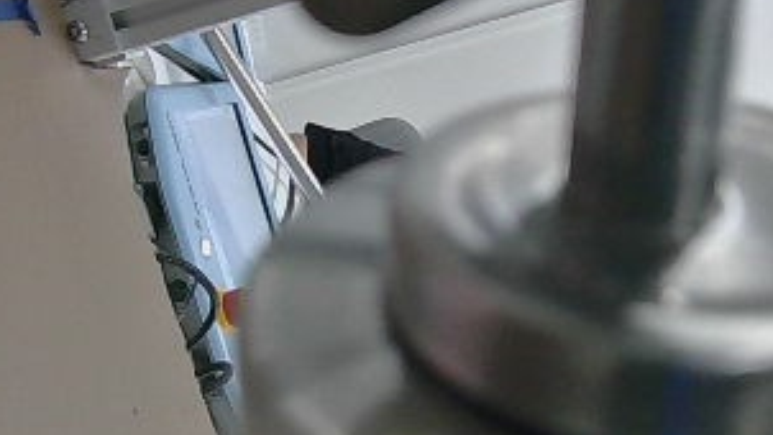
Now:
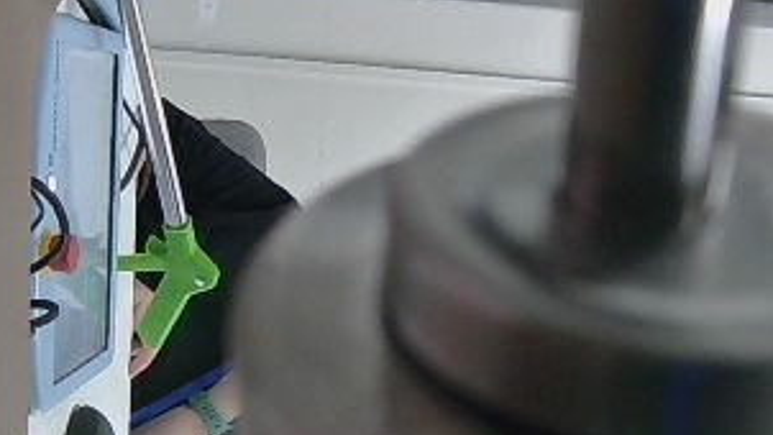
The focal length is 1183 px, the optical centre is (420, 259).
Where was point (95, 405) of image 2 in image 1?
out of view
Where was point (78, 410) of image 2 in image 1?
out of view
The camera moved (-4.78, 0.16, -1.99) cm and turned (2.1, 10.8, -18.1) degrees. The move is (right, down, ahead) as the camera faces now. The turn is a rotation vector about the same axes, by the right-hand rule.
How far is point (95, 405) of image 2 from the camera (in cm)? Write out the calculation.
In image 1: out of view, so can't triangulate
Depth ≈ 115.2 cm
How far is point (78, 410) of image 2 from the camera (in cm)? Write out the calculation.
In image 1: out of view, so can't triangulate
Depth ≈ 109.1 cm
